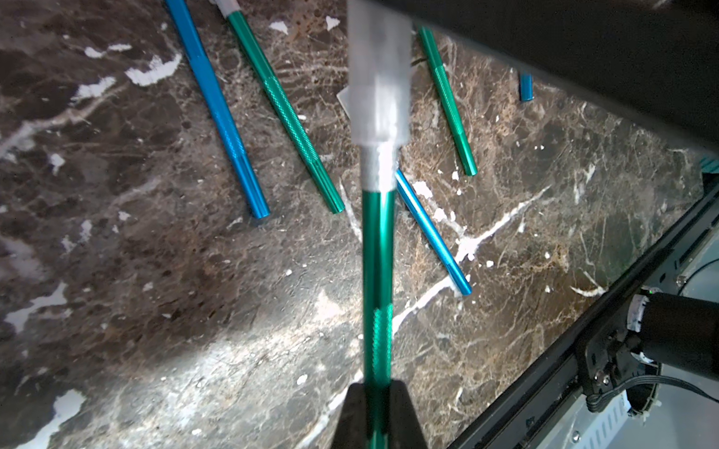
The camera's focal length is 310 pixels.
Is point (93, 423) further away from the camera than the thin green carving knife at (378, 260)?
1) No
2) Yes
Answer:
2
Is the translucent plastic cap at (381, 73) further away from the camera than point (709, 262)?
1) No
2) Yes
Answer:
1
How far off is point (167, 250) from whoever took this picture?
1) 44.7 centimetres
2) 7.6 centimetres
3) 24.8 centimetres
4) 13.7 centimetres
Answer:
4
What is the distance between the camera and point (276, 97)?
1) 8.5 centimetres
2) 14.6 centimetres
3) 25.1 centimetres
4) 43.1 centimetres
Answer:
2
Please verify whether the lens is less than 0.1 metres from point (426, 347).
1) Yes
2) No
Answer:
2
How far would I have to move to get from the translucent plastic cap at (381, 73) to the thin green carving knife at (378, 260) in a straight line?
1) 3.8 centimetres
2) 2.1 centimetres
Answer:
1
